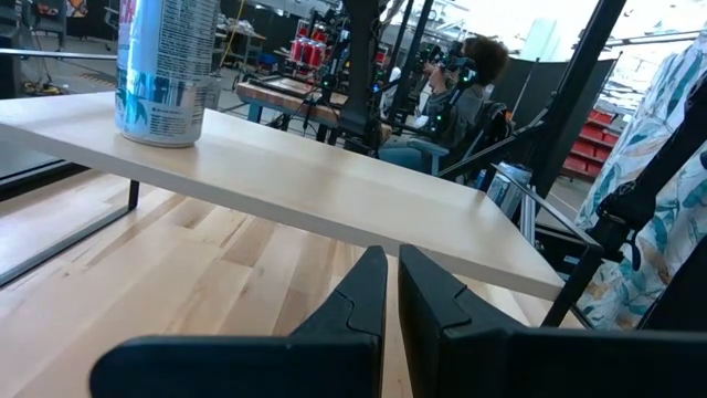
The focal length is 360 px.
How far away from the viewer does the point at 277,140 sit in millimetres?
365

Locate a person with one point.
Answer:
(485, 61)

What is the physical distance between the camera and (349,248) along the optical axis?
0.510 m

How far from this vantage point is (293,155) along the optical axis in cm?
33.5

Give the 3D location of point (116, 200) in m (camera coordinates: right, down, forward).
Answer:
(-0.305, -0.002, 0.453)

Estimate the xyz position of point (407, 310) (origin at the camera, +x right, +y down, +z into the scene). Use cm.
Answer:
(1.2, 2.6, 8.5)

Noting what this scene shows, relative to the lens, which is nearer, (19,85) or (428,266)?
(428,266)

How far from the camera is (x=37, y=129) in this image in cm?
21.5

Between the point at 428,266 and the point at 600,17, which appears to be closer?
the point at 428,266

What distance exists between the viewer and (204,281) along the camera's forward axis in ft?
1.195

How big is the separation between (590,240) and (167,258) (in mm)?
831

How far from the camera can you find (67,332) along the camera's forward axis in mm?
267

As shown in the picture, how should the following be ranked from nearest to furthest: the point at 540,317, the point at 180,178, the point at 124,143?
the point at 180,178 < the point at 124,143 < the point at 540,317

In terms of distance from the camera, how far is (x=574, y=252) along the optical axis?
79.4 cm

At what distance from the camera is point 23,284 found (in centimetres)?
29.5

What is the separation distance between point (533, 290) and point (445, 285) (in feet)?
0.606

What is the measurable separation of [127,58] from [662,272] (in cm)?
260.1

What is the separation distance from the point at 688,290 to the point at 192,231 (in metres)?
2.433
